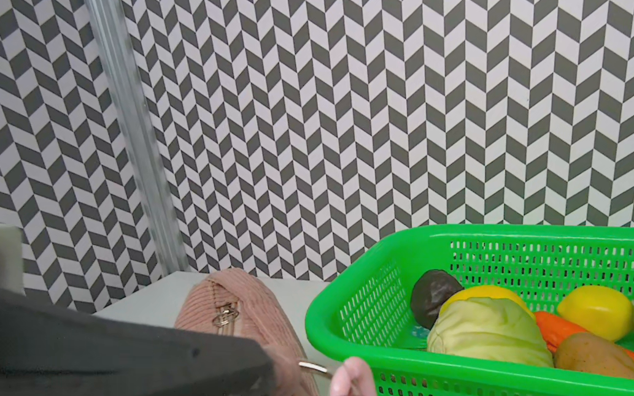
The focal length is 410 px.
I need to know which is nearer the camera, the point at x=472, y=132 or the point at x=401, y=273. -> point at x=401, y=273
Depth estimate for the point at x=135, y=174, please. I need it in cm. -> 71.3
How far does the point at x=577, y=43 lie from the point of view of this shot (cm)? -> 43.8
